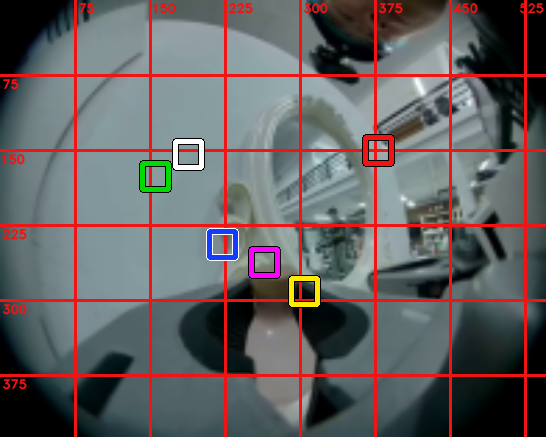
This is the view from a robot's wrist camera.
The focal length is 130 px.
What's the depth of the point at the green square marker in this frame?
188 millimeters

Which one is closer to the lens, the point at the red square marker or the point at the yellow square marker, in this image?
The point at the yellow square marker

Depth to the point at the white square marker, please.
221 millimeters

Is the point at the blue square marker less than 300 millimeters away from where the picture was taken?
Yes

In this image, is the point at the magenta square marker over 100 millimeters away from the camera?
Yes

